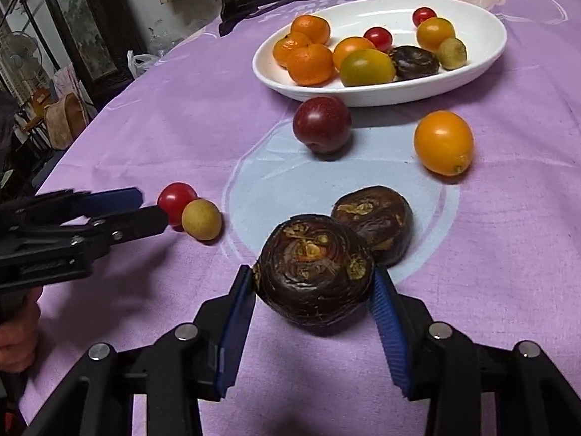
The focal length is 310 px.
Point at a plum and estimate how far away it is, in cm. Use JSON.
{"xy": [323, 124], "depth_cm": 19.0}
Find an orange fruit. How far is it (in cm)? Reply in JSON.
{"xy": [444, 142], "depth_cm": 15.4}
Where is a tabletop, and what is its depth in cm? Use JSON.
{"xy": [569, 218], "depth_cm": 12.0}
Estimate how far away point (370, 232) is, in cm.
13.4
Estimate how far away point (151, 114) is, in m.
0.357
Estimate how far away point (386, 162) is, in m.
0.192
